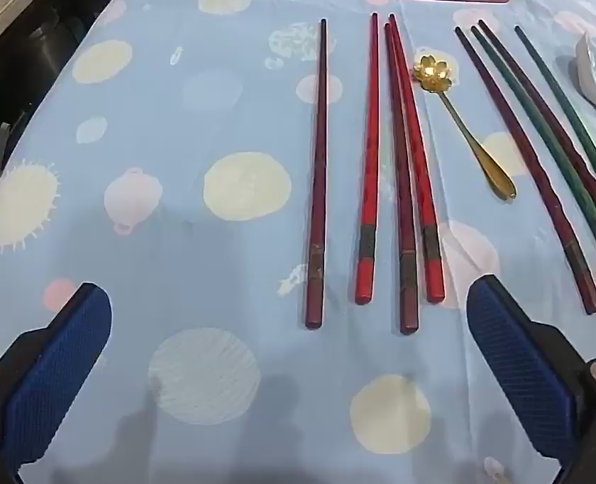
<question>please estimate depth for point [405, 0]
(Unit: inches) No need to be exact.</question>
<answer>Around 13 inches</answer>
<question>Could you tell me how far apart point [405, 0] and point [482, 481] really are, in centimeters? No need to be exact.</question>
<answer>Around 35 centimeters</answer>
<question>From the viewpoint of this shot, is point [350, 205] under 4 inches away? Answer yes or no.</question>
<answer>No</answer>
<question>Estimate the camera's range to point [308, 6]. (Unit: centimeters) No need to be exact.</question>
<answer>Around 32 centimeters</answer>
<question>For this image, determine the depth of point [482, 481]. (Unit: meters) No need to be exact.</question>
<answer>Around 0.15 meters</answer>
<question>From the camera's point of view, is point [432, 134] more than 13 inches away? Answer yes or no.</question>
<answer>No</answer>
